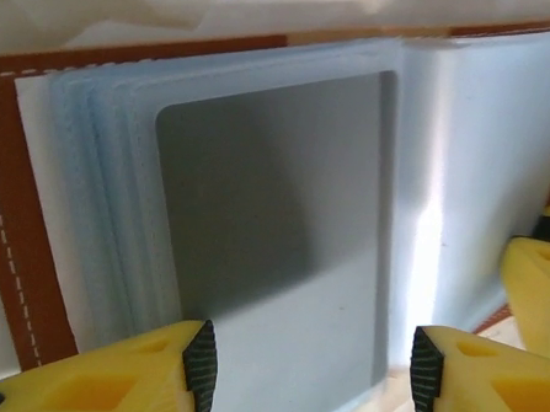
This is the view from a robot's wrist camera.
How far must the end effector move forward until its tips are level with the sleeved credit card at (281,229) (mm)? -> Something like 16 millimeters.
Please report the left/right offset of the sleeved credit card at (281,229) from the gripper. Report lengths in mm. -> Close to 7 millimeters to the left.
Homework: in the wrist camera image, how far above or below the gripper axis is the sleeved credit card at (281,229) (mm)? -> A correction of 17 millimeters up.
